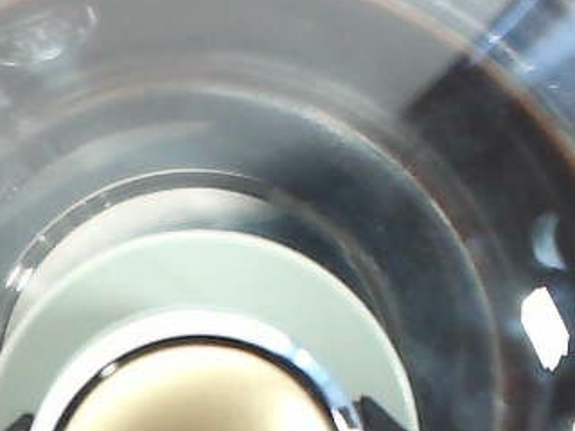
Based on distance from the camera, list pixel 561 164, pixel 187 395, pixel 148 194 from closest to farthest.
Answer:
pixel 187 395 → pixel 561 164 → pixel 148 194

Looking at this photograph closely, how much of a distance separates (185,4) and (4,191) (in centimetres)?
8.3

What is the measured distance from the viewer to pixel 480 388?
0.875ft

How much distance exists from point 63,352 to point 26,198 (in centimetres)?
12.6

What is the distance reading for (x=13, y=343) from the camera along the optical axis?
0.14m

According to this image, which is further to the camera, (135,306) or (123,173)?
(123,173)

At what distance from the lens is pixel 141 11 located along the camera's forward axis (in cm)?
20.4

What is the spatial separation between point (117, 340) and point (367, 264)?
0.17 meters

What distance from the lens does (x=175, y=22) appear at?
212 millimetres

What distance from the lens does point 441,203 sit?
0.27 metres

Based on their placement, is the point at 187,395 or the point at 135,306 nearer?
the point at 187,395

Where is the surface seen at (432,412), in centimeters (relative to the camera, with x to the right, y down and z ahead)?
(4.7, 6.4, 27.1)

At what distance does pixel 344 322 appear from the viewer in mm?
144

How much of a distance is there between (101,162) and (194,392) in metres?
0.16

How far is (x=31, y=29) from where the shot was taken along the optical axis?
0.643ft

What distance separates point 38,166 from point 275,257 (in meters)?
0.12

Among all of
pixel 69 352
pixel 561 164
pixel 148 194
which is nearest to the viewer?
pixel 69 352

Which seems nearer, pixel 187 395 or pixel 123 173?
pixel 187 395

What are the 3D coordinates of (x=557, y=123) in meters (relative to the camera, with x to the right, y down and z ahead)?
(0.063, -0.022, 0.200)

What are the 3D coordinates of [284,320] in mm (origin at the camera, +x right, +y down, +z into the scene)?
(0, 18, 137)

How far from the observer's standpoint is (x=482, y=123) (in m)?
0.21

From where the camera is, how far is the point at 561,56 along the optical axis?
0.19 m

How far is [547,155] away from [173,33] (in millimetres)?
100
